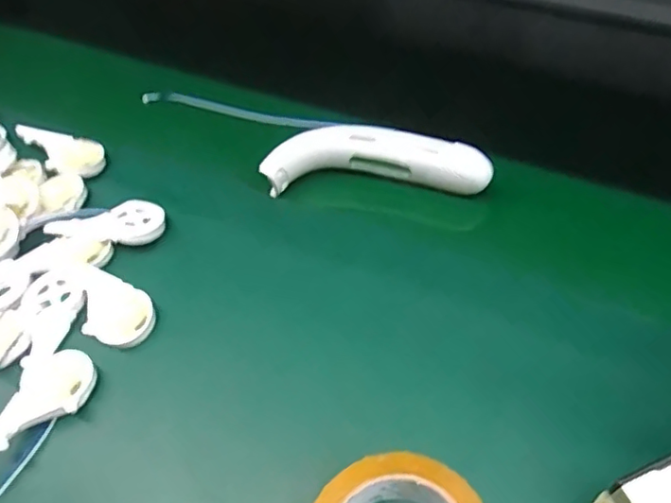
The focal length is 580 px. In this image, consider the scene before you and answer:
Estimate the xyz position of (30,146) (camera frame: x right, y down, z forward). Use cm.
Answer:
(-29.2, -10.1, 57.0)

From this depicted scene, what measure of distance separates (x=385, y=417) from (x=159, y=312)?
194 mm

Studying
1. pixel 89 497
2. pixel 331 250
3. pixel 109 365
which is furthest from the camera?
pixel 331 250

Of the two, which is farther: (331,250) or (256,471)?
(331,250)

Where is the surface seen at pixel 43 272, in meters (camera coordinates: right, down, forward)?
(-0.237, 0.017, 0.481)

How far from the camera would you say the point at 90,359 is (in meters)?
0.439

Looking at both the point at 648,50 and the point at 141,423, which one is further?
the point at 648,50

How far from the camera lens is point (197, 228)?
51.1 cm

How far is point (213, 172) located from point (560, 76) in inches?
42.46

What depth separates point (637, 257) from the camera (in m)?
0.466

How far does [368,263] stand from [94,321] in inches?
8.65

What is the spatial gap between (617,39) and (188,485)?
1.303m

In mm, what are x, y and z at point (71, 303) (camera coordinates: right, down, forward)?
(-206, 41, 462)

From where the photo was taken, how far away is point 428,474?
1.084 ft

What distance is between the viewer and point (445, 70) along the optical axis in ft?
4.614

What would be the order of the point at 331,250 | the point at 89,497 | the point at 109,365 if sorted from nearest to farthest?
1. the point at 89,497
2. the point at 109,365
3. the point at 331,250

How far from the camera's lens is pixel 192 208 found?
530mm

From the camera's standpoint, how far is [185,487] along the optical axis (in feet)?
1.273

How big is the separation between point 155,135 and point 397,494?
17.17 inches

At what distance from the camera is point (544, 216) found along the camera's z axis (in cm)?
51.0

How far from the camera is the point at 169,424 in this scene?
41.7 cm

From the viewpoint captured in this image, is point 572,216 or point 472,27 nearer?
point 572,216

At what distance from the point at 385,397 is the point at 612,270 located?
0.218 m
